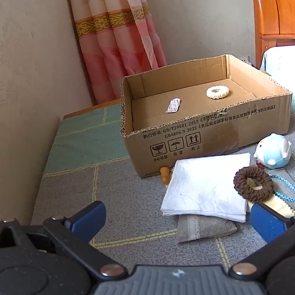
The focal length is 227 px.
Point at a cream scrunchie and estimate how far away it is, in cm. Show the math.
Location: (217, 93)
Endpoints: (206, 92), (229, 92)
Span in the image = 229 - 206 = 23 px
Real span: about 4.6 cm
Depth = focal length * real span / span in the image = 227 * 4.6 / 23 = 45.4 cm
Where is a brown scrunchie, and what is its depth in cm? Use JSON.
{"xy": [253, 183], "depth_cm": 24.7}
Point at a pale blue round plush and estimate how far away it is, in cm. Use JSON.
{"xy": [273, 155], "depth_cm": 27.3}
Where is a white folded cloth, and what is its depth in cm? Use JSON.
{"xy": [205, 185], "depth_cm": 25.8}
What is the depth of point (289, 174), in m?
0.285
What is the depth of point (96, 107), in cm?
52.6
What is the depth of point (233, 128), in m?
0.305
